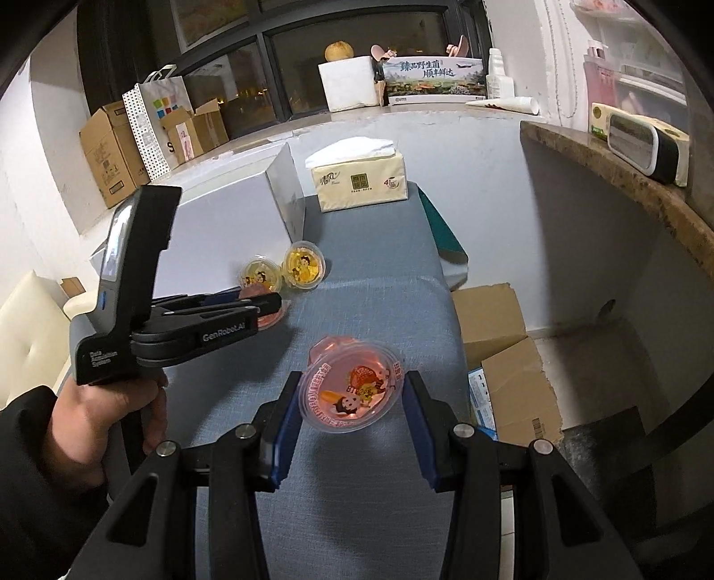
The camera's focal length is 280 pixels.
Question: Is it the case that the beige tissue pack at pixel (360, 183) lies farther from the camera than the printed foil lid at pixel (351, 389)?
[A] Yes [B] No
Answer: A

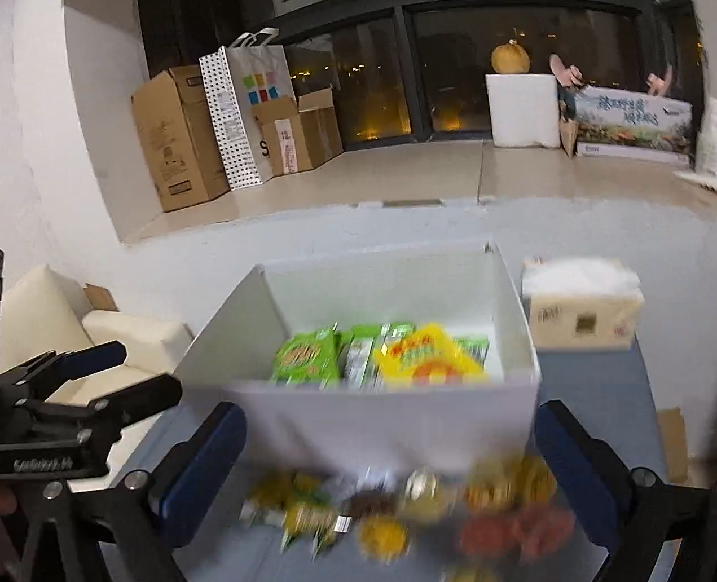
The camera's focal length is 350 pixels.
Question: Is it the case that the tissue pack at pixel (583, 310) lies farther from the camera than point (121, 251)?
[A] Yes [B] No
Answer: B

